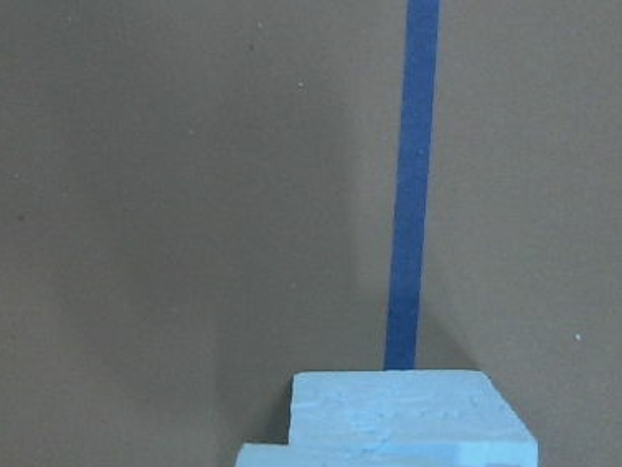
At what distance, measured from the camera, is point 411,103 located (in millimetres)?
235

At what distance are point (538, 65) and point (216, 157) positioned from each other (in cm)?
10.3

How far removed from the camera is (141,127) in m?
0.235

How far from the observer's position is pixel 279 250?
0.791 feet

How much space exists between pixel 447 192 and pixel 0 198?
0.138m

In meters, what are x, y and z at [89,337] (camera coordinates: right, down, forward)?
(-0.070, 0.033, 0.245)

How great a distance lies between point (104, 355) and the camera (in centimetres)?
24.5

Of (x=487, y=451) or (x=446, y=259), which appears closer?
(x=487, y=451)

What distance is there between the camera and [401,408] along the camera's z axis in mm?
212

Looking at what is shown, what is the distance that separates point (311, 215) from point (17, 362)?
0.104 meters

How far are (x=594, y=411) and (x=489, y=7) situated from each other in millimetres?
134

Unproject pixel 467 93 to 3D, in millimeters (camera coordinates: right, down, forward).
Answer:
(48, -43, 234)

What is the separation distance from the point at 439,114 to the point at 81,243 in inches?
4.65

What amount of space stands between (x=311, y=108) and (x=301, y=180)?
0.023 meters

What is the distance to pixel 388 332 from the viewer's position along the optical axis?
0.246m

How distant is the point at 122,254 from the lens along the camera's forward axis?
241 mm

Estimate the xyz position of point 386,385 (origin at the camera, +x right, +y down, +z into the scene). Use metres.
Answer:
(0.023, 0.046, 0.232)

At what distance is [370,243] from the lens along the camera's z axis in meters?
0.241

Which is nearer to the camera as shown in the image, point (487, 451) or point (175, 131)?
point (487, 451)

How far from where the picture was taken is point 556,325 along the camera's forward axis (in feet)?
0.806

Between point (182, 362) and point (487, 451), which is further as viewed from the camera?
point (182, 362)
